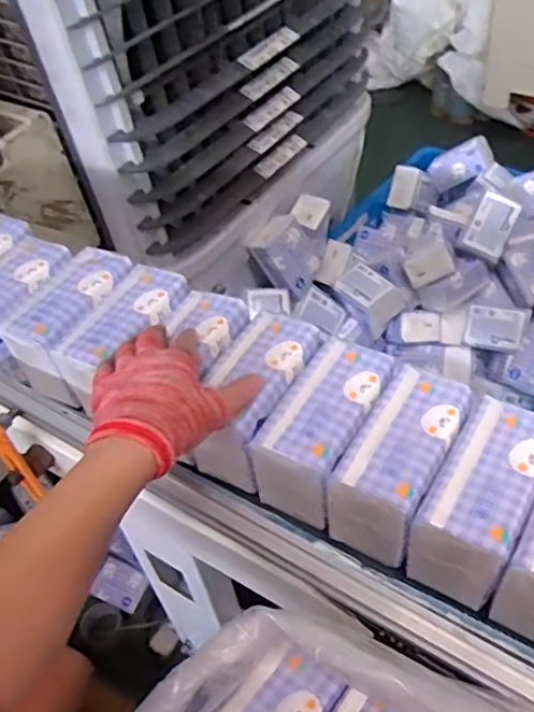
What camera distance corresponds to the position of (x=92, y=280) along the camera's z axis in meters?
0.59

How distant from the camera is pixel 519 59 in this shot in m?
2.16

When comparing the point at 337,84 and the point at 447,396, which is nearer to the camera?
the point at 447,396

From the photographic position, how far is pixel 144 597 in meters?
1.33

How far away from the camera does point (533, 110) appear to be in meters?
2.60

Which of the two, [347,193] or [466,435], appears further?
[347,193]

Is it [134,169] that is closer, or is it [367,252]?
[134,169]

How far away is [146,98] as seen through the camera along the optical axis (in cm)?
92.4

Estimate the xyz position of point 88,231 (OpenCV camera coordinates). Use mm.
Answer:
(-263, -180, 1000)

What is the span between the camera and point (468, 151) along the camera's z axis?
1432 mm

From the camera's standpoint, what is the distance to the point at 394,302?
1.25 metres

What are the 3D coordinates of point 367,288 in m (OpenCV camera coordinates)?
(0.207, -0.132, 1.290)

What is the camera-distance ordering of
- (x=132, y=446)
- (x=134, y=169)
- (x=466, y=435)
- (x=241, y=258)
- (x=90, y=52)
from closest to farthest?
(x=132, y=446) → (x=466, y=435) → (x=90, y=52) → (x=134, y=169) → (x=241, y=258)

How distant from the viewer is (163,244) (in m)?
1.04

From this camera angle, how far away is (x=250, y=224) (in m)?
1.18

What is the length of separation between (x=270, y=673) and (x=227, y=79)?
33.86 inches

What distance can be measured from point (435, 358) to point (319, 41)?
62.4cm

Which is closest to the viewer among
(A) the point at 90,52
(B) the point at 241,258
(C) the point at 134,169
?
(A) the point at 90,52

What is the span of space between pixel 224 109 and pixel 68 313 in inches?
23.04

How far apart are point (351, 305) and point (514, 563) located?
968 millimetres

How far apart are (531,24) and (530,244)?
1222mm

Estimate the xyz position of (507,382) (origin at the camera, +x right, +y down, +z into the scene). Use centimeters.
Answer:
(45.8, 5.1, 117.1)

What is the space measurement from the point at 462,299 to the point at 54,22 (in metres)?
0.85
